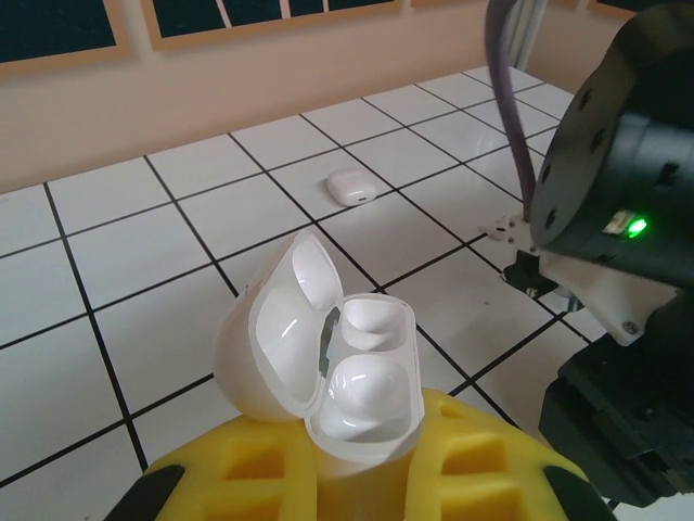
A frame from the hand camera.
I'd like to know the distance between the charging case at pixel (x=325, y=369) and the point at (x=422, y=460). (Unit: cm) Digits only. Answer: 2.5
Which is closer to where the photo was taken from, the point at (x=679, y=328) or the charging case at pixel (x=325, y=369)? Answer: charging case at pixel (x=325, y=369)
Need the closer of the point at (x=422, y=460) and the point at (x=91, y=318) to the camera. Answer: point at (x=422, y=460)
